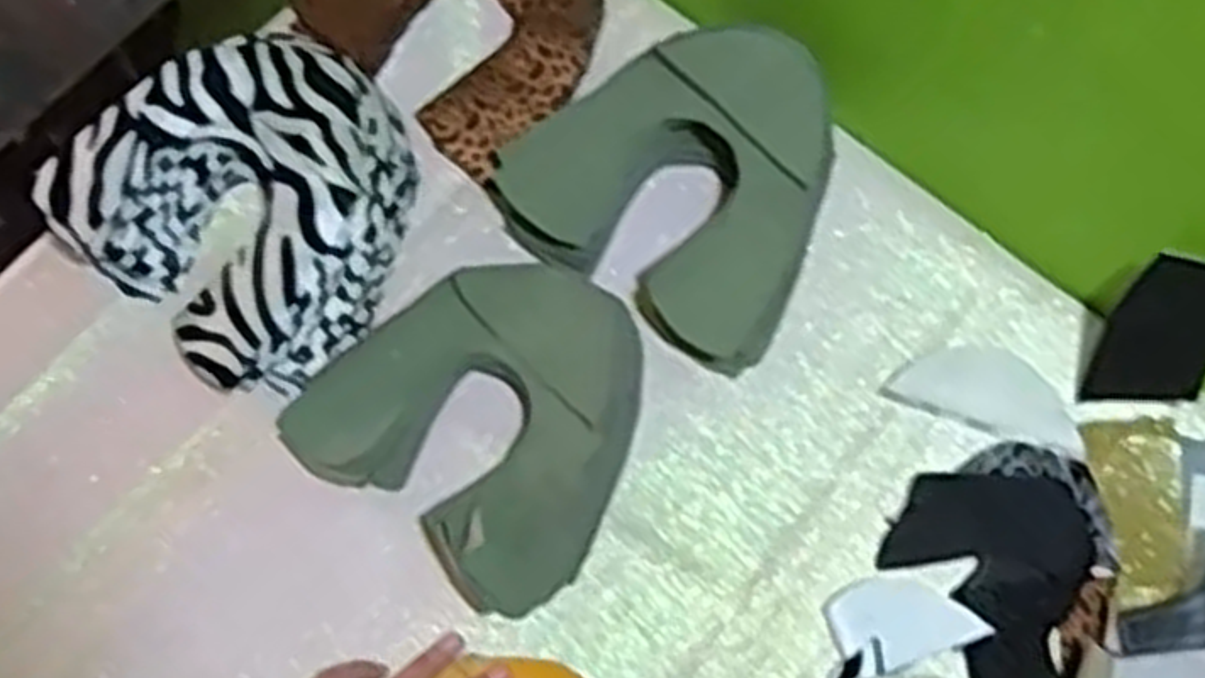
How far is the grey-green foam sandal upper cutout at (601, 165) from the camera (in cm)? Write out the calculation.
Opposite edges: (505, 146), (779, 325)
True span ≈ 18.3 cm
Span in the image = sqrt((779 - 505)^2 + (325 - 146)^2) = 327 px
Focal length ≈ 1310 px
Depth = focal length * true span / span in the image = 1310 * 18.3 / 327 = 73.3 cm
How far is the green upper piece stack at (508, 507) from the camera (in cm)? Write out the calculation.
Opposite edges: (330, 365), (578, 574)
True span ≈ 17.3 cm
Span in the image = sqrt((578 - 330)^2 + (574 - 365)^2) = 324 px
Depth = focal length * true span / span in the image = 1310 * 17.3 / 324 = 69.9 cm
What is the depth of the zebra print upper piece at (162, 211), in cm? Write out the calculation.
Opposite edges: (132, 85), (372, 325)
True span ≈ 18.4 cm
Span in the image = sqrt((372 - 132)^2 + (325 - 85)^2) = 339 px
Depth = focal length * true span / span in the image = 1310 * 18.4 / 339 = 71.1 cm
